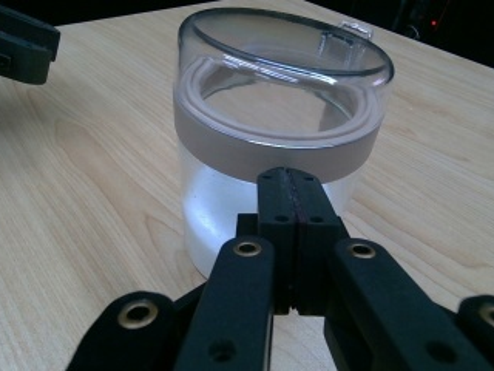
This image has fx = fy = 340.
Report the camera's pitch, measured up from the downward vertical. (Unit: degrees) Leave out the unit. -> 47
